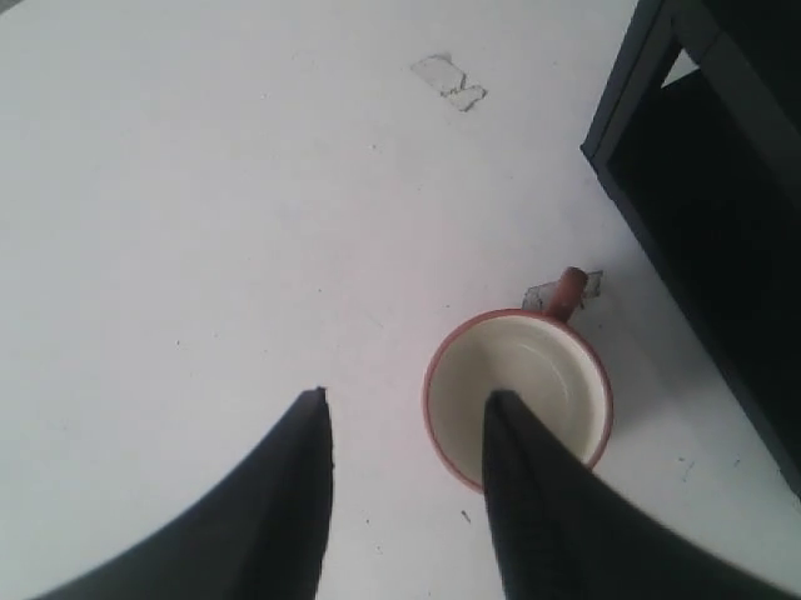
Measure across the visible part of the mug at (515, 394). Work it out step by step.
Physical span ≈ 8.1 cm
Endpoints: (423, 415), (606, 375)
Apparent span = √((606 - 423)² + (415 - 375)²) = 187 px
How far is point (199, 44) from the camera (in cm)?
44.3
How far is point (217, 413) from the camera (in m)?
0.377
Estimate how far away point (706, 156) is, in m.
0.356
